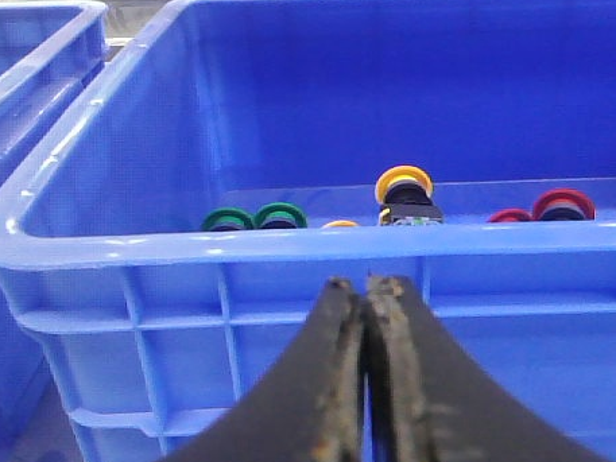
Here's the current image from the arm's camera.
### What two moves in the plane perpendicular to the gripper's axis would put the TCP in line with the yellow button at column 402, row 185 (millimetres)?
Aligning the claw with the yellow button at column 402, row 185 in gripper coordinates takes 31 millimetres to the right and 86 millimetres down.

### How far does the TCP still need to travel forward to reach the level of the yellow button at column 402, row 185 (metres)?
Something like 0.304 metres.

